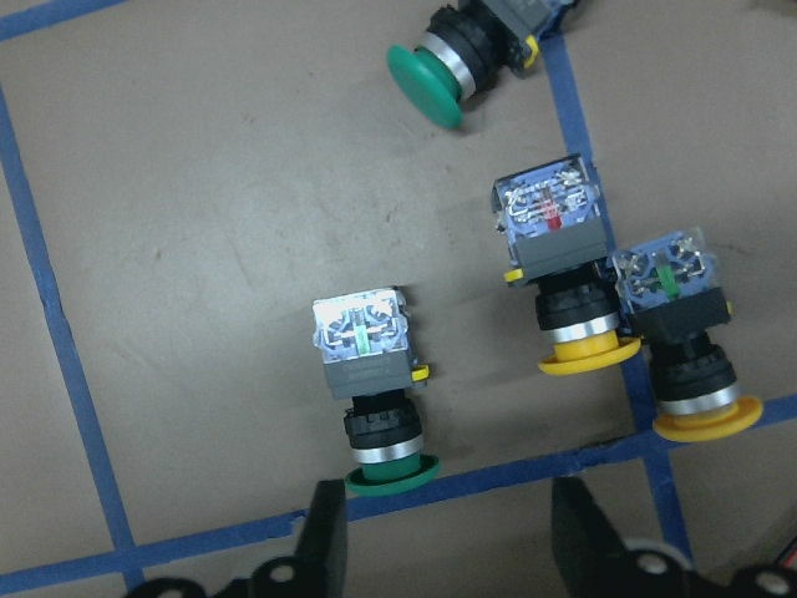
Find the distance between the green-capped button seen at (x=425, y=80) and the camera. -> ~20.5 centimetres
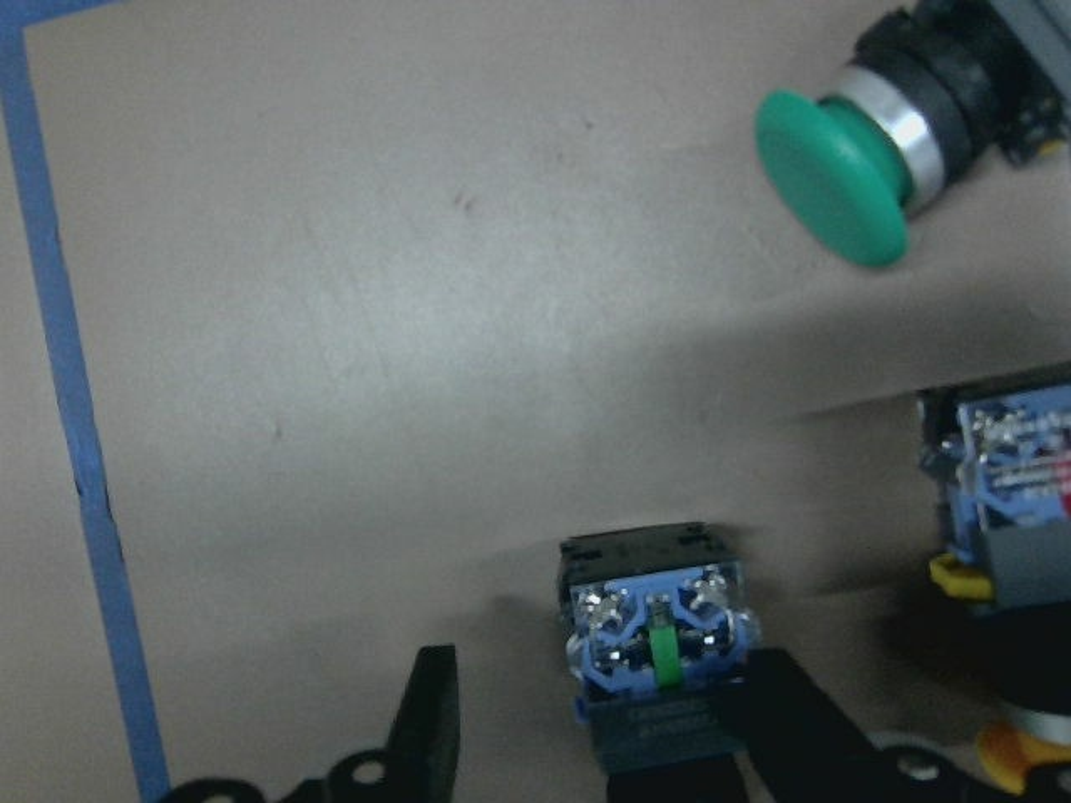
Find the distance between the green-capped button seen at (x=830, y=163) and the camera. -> ~13.0 centimetres
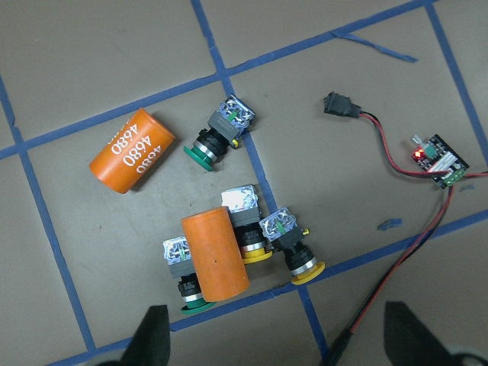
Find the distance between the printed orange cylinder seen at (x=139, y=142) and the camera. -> ~34.3 centimetres
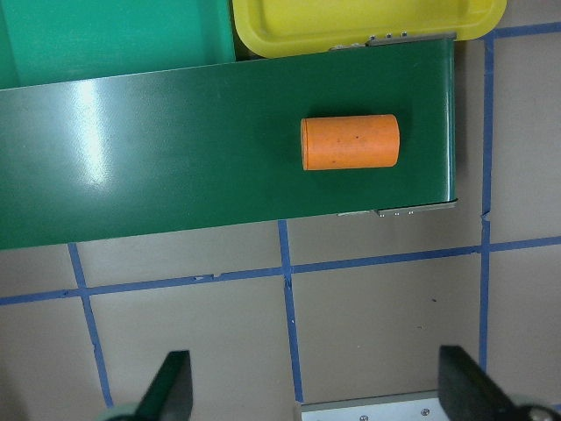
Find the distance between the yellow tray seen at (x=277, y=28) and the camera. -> ~42.0 centimetres
